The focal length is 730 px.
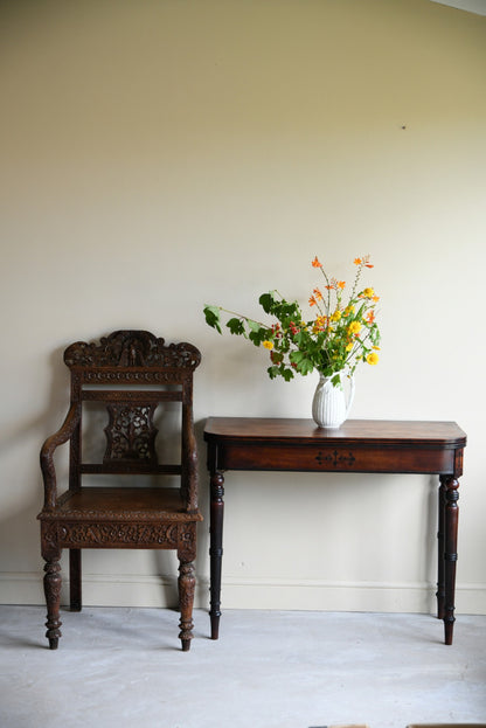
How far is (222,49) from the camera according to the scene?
3.10 metres

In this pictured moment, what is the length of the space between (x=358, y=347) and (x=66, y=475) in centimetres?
137

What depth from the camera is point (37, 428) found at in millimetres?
3184

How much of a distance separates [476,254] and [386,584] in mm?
1455

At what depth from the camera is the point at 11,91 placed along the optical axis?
3123 millimetres

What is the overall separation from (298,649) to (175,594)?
0.64 metres

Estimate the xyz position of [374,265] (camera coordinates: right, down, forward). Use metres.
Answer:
(0.56, -0.42, 3.11)

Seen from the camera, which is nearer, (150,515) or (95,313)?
(150,515)

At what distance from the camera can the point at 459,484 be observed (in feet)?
9.88

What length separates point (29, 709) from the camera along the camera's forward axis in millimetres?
2270

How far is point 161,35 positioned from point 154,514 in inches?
78.3

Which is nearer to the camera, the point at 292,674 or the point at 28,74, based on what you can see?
the point at 292,674

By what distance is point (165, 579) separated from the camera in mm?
3156

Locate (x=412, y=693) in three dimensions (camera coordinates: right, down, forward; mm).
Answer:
(559, 1084, 2414)

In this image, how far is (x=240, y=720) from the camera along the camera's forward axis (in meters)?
2.23

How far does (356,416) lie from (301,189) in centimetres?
99

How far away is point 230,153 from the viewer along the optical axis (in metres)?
3.11

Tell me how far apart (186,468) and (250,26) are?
188 cm

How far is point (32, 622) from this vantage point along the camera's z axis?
2.97m

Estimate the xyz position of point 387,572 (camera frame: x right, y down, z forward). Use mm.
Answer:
(619, 892, 3146)

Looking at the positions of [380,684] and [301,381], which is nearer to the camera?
[380,684]
